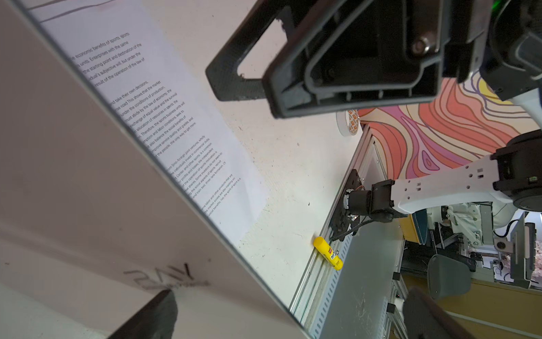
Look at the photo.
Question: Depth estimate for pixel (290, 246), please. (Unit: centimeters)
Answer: 44.0 cm

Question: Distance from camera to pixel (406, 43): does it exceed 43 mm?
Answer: Yes

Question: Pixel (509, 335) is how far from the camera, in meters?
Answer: 1.646 m

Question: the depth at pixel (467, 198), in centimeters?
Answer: 35.2 cm

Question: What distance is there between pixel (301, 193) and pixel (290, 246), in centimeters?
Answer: 10.3 cm

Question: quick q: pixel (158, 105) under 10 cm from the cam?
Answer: No

